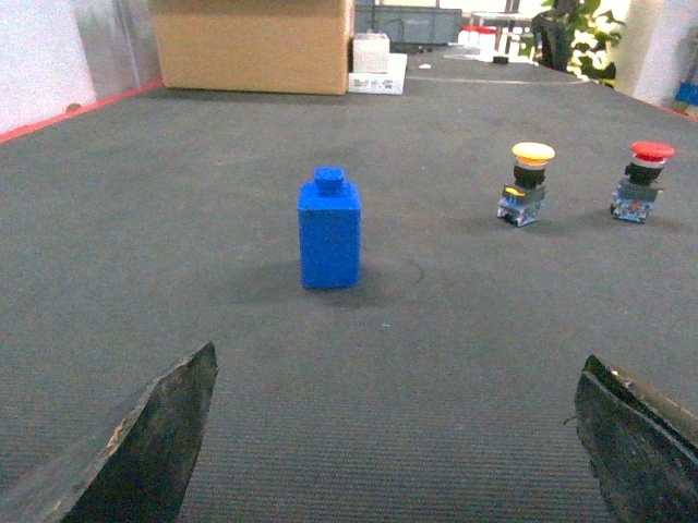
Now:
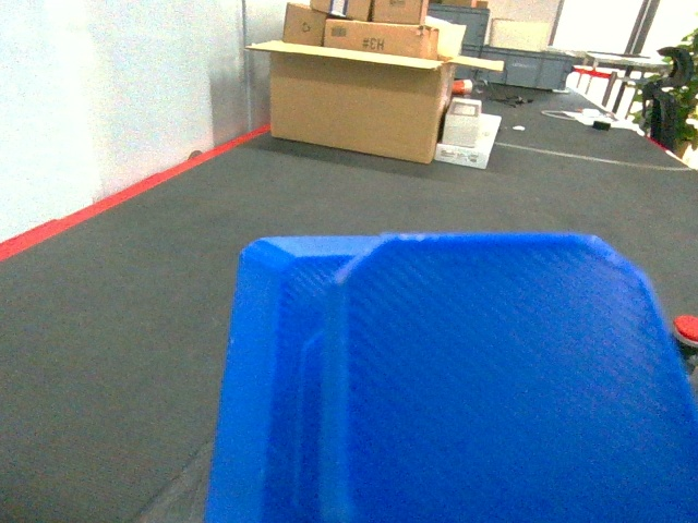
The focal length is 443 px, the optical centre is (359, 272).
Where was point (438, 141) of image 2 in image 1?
[350, 70]
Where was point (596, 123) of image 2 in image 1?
[495, 58]
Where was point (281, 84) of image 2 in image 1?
[166, 22]
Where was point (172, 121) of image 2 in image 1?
[36, 63]
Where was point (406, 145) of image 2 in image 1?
[316, 77]
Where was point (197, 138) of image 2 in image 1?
[73, 90]
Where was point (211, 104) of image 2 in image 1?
[83, 48]
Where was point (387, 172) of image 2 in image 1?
[301, 104]
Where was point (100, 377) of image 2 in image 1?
out of view
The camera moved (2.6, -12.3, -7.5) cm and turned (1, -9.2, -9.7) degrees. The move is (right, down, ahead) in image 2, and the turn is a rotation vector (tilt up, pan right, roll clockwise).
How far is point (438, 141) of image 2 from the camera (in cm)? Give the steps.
Same point in image 1: (350, 70)
Lens distortion: small
With the camera's turn undone = (350, 70) rotated by (-1, 9.2, 9.7) degrees = (455, 84)
Shift in y = 84 - 141 = -57 px
Pixels from centre = 84 - 272 = -188 px
Depth = (focal length * move down - pixels from centre * move ahead) / shift = (443 * (-12.3) - (-188) * (-7.5)) / (-57) = (-5448.9 - 1410) / (-57) = -6858.9 / (-57) = 120.3 cm
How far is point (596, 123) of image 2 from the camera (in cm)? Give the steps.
Same point in image 1: (495, 58)
Lens distortion: small
With the camera's turn undone = (495, 58) rotated by (-1, 9.2, 9.7) degrees = (613, 86)
Shift in y = 86 - 123 = -37 px
Pixels from centre = 86 - 272 = -186 px
Depth = (focal length * move down - pixels from centre * move ahead) / shift = (443 * (-12.3) - (-186) * (-7.5)) / (-37) = (-5448.9 - 1395) / (-37) = -6843.9 / (-37) = 185.0 cm
